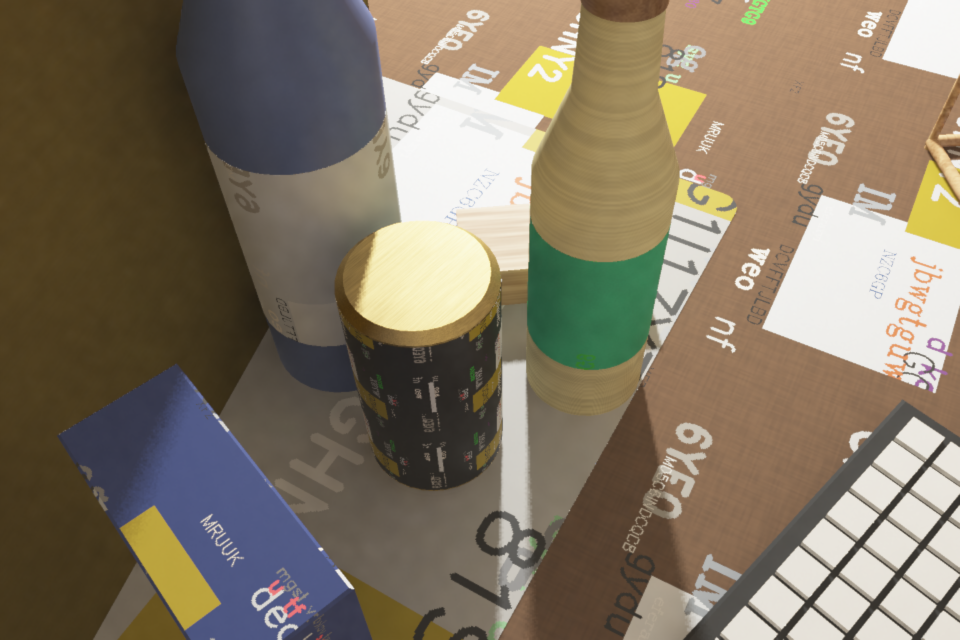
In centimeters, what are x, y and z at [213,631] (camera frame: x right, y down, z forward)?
(-6.1, 7.1, 19.9)

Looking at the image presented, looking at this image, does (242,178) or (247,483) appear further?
(242,178)

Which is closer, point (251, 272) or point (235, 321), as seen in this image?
point (251, 272)

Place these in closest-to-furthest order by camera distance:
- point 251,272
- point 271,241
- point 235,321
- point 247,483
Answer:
point 247,483, point 271,241, point 251,272, point 235,321

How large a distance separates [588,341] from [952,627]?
0.188m

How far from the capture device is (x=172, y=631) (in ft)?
1.244

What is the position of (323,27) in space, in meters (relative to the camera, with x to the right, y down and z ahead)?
(-0.055, -0.103, 0.308)

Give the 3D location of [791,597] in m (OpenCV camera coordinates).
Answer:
(0.130, 0.116, 0.364)

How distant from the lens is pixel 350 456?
431mm

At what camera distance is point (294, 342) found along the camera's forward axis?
42.9 cm

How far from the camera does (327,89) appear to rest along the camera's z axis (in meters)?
0.316

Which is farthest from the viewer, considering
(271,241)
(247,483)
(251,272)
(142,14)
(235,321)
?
(235,321)

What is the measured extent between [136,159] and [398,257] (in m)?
0.107

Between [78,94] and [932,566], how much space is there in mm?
383

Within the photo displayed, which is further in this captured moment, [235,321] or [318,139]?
[235,321]

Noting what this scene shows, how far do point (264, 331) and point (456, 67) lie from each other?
0.262 metres

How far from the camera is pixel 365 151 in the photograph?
0.350 metres

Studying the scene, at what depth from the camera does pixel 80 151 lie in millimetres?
306

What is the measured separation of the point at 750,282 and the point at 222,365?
29.2 cm

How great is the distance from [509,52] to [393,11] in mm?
106

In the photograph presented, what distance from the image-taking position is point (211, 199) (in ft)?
1.302

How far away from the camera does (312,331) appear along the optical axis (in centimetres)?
41.6

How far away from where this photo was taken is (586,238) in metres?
0.344
